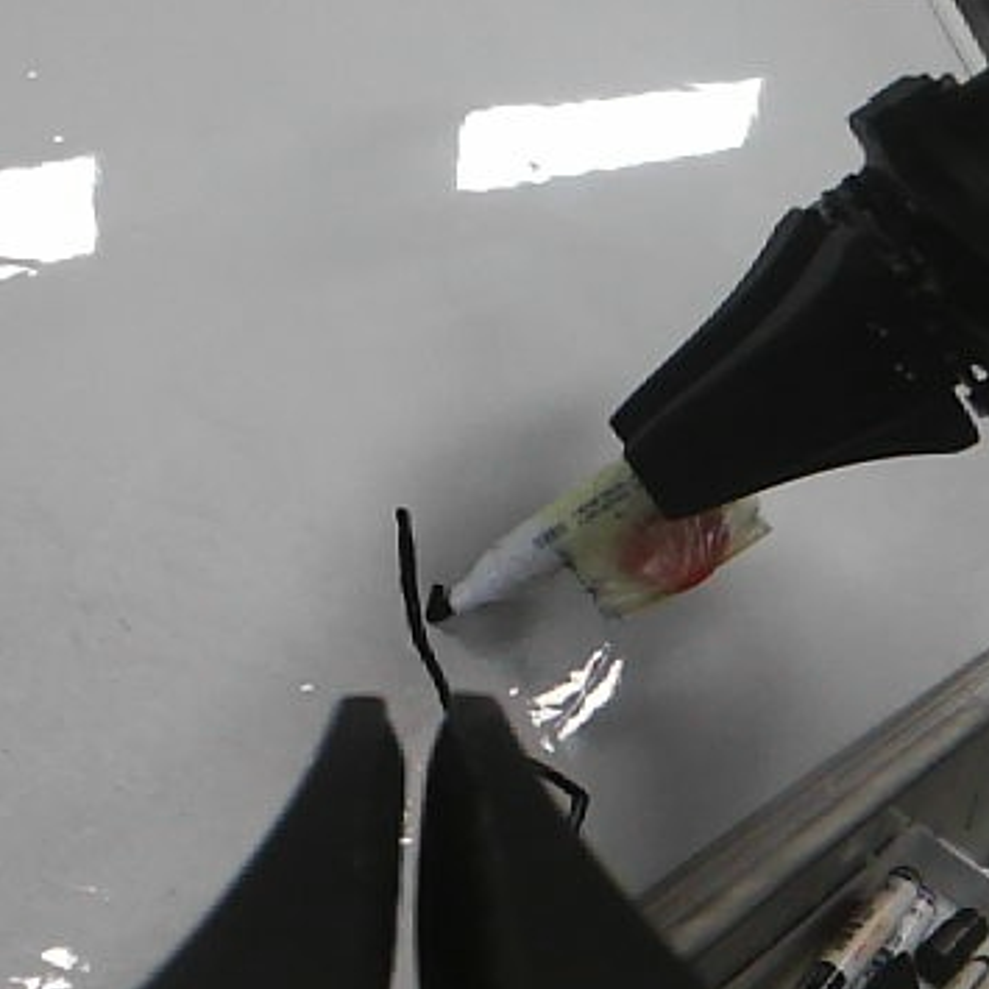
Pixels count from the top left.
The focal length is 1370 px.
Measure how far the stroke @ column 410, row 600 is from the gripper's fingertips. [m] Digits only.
0.216
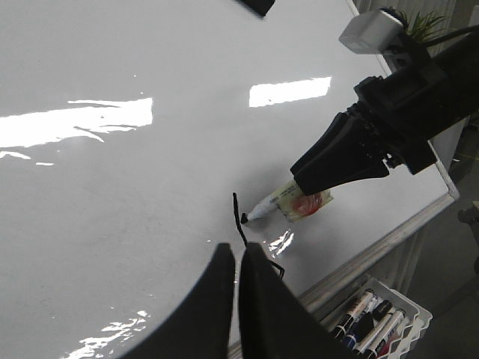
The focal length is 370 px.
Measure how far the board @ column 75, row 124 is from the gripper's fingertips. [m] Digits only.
0.210
